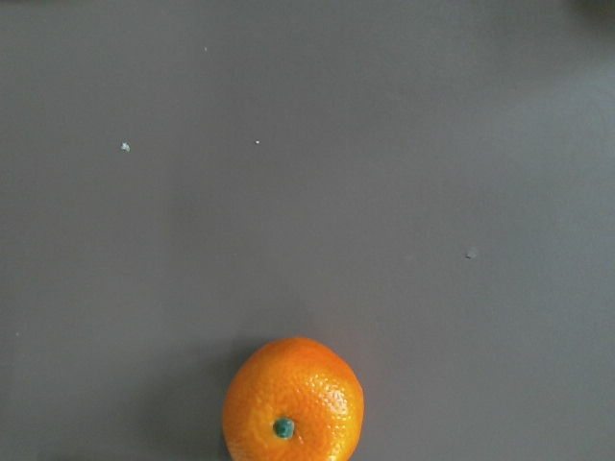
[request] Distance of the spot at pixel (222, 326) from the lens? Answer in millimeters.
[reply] ~270 mm
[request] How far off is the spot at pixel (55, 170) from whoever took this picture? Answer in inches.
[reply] ~11.2 in
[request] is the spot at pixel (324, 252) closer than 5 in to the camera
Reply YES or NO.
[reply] NO
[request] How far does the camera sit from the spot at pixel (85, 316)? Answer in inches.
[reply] ~11.0 in
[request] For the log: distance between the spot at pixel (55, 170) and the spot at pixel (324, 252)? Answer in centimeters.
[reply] ~18.1 cm
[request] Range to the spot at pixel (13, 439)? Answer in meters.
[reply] ~0.279 m
